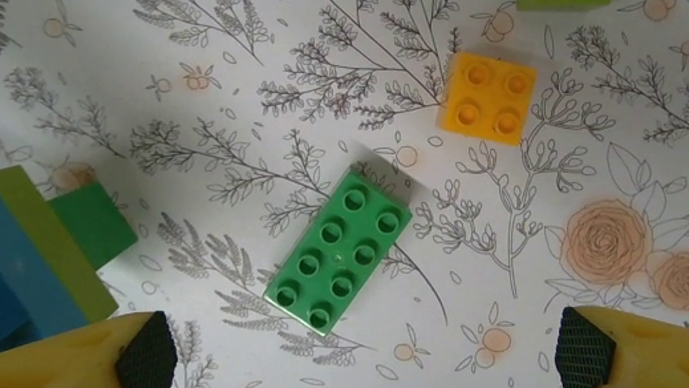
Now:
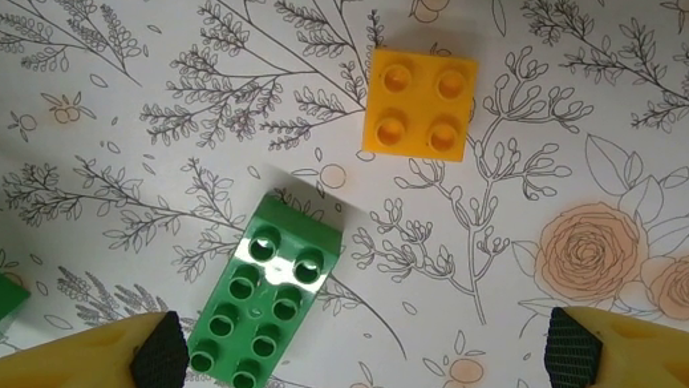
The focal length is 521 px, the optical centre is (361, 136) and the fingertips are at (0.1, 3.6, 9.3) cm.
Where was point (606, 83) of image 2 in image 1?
[625, 103]
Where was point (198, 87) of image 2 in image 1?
[309, 71]
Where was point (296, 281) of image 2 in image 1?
[378, 231]
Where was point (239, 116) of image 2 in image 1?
[338, 98]
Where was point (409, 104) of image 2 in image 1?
[483, 96]
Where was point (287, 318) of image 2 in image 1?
[364, 263]
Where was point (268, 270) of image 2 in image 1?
[356, 219]
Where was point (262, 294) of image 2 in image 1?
[347, 240]
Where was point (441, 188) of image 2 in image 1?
[492, 174]
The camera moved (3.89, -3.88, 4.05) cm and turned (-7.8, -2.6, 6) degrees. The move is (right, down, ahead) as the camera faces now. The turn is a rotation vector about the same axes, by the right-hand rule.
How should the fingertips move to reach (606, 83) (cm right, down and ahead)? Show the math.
Same point in image 1: (625, 103)
Lens distortion: small
With the camera's turn undone = (625, 103) rotated by (7.8, 2.6, -6) degrees = (653, -1)
Disparity in y = -1 - 83 = -84 px
Pixels from centre = -1 - 136 = -137 px
Depth = (focal length * move down - pixels from centre * move ahead) / disparity = (521 * (-3.88) - (-137) * 4.05) / (-84) = (-2021.48 - (-554.85)) / (-84) = -1466.63 / (-84) = 17.5 cm
Right of the camera = (x - centre x) * depth / focal length = (606 - 361) * 17.5 / 521 = 8.2 cm
Down from the camera = (y - centre y) * depth / focal length = (83 - 136) * 17.5 / 521 = -1.8 cm
From the fingertips = (right, down, depth) - fingertips = (8.2, -1.8, 17.5) - (0.1, 3.6, 9.3) = (8.1, -5.4, 8.2) cm
Between the fingers? no
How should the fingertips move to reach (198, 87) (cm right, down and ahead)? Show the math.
Same point in image 1: (309, 71)
Lens distortion: small
With the camera's turn undone = (309, 71) rotated by (7.8, 2.6, -6) degrees = (321, 3)
Disparity in x = 321 - 198 = 123 px
Pixels from centre = 321 - 361 = -40 px
Depth = (focal length * move right - pixels from centre * move ahead) / disparity = (521 * 3.89 - (-40) * 4.05) / 123 = (2026.69 - (-162)) / 123 = 2188.69 / 123 = 17.8 cm
Right of the camera = (x - centre x) * depth / focal length = (198 - 361) * 17.8 / 521 = -5.6 cm
Down from the camera = (y - centre y) * depth / focal length = (87 - 136) * 17.8 / 521 = -1.7 cm
From the fingertips = (right, down, depth) - fingertips = (-5.6, -1.7, 17.8) - (0.1, 3.6, 9.3) = (-5.7, -5.3, 8.5) cm
Between the fingers? no
